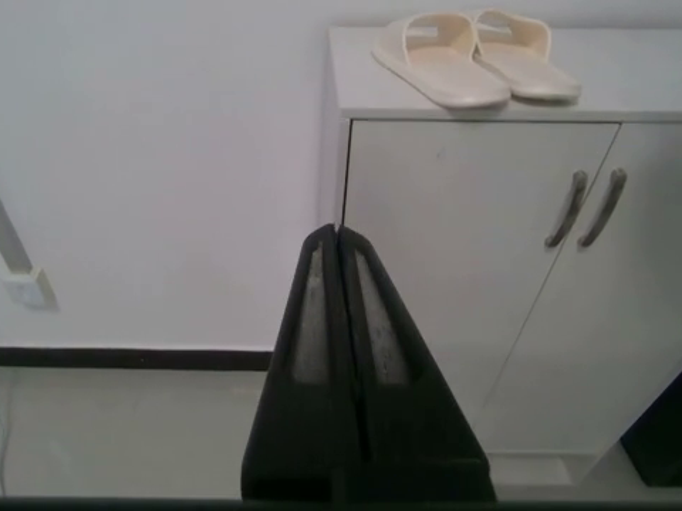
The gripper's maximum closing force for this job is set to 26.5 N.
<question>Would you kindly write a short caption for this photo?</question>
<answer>A black gripper points toward a white cabinet with a pair of cream slippers on top.</answer>
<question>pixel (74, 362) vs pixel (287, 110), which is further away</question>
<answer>pixel (74, 362)</answer>
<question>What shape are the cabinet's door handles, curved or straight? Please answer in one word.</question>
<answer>Curved</answer>
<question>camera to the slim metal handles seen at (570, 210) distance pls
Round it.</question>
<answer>about 0.44 m</answer>
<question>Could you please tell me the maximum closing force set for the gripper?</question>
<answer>The maximum closing force is set to 26.5 N.</answer>
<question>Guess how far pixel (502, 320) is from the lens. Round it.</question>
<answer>about 0.55 m</answer>
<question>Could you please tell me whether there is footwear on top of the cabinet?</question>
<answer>Yes, there is.</answer>
